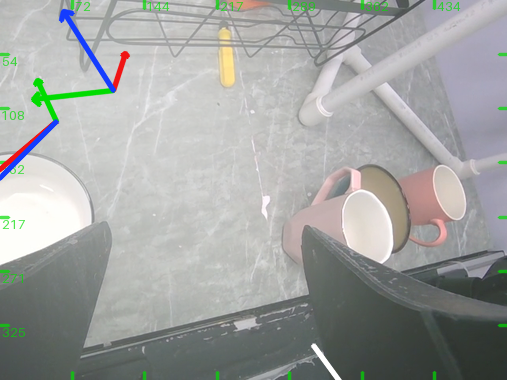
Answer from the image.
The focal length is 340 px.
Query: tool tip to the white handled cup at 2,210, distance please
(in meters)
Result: 0.228
